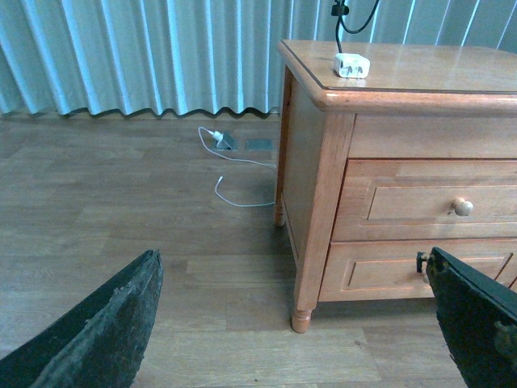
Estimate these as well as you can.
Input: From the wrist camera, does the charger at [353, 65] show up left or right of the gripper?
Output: Right
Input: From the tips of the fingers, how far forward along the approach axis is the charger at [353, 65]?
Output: About 14.1 in
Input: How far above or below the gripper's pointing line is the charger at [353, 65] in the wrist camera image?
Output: Up 0.5 in
